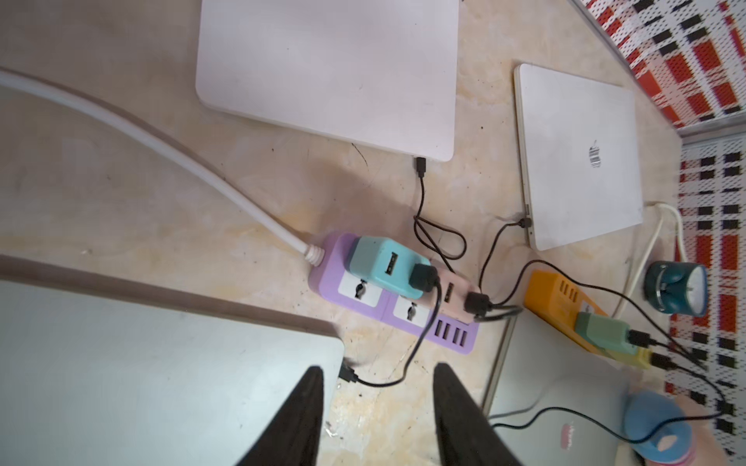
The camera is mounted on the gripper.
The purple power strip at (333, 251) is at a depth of 18.2 centimeters.
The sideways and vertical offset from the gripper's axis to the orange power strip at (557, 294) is 21.0 centimeters right and 10.8 centimeters down.
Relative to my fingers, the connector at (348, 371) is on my left.
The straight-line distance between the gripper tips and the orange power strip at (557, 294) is 29.3 centimeters.
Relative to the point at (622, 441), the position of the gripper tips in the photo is higher.
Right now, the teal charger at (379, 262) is 6.4 centimeters from the gripper tips.
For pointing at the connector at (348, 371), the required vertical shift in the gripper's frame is down.
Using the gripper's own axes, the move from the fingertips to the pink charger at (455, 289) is 5.3 centimeters right, 2.3 centimeters down and 7.6 centimeters forward.
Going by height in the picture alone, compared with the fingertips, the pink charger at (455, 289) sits higher.
